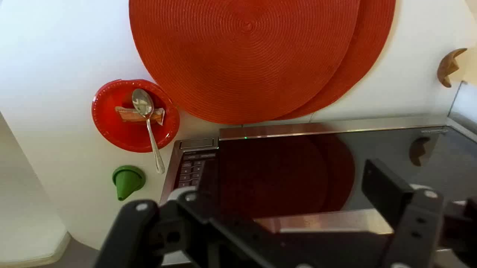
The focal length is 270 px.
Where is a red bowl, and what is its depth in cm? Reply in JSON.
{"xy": [126, 134], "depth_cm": 52.3}
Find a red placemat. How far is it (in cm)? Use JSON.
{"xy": [242, 57], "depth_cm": 49.3}
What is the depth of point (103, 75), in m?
0.49
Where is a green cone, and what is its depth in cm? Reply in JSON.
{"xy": [128, 175], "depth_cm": 58.5}
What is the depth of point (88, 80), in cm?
49.7
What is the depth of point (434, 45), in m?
0.51
